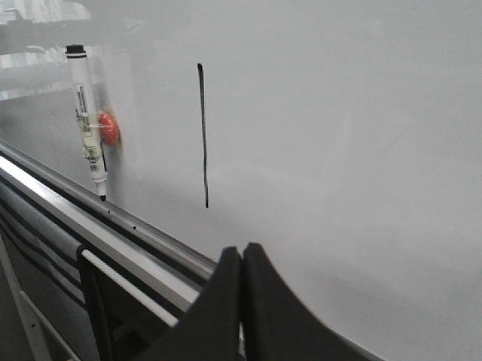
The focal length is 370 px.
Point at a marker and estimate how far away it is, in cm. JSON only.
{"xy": [76, 54], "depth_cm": 28.2}
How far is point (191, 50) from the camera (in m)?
0.23
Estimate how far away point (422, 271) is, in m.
0.18
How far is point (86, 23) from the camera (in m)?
0.30
